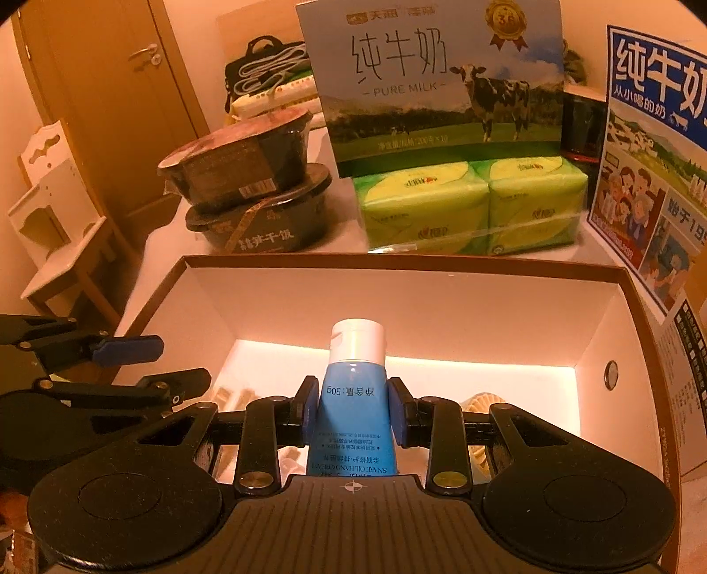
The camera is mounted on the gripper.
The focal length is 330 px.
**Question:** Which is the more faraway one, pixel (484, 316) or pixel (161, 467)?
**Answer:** pixel (484, 316)

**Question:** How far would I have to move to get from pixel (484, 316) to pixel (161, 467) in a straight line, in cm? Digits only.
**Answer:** 21.4

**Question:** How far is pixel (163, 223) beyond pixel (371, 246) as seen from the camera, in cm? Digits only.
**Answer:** 129.5

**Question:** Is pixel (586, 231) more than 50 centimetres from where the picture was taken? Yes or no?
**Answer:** No

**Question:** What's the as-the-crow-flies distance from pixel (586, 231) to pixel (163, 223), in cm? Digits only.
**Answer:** 192.1

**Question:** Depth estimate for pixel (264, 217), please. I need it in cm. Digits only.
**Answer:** 38.1

